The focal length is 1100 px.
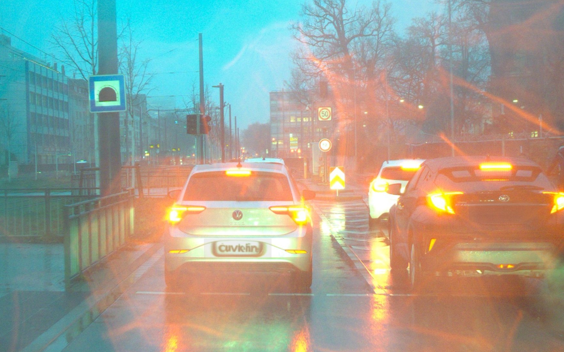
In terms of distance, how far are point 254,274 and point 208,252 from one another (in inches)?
21.9

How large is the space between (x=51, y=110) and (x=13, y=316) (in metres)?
8.03

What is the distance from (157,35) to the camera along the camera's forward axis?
1779cm

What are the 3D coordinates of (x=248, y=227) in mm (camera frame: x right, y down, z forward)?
(-364, 555, 12019)

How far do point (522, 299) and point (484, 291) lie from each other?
0.39 metres

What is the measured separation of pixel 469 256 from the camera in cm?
1125

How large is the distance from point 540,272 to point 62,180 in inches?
355

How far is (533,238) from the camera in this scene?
11264 millimetres

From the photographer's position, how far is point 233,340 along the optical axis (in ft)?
39.1

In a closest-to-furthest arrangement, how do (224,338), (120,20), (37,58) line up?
(224,338), (37,58), (120,20)

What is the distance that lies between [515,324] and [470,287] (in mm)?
577

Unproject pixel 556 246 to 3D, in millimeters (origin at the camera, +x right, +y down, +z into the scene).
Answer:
(2769, 704, 11160)

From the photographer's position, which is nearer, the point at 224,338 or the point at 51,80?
the point at 224,338

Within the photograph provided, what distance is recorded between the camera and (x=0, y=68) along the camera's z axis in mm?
17494

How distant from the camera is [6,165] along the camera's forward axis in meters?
17.6

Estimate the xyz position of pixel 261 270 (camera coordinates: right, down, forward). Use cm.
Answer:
(-22, 102, 1198)

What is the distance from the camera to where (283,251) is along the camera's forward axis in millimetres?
11986

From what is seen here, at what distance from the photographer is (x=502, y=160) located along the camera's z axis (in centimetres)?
1136

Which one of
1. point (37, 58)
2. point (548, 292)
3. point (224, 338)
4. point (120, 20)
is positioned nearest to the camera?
point (548, 292)

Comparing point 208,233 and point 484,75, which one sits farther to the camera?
point 208,233

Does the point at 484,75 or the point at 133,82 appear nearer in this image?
the point at 484,75

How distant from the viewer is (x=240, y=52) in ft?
59.0

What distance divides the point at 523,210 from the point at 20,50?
372 inches
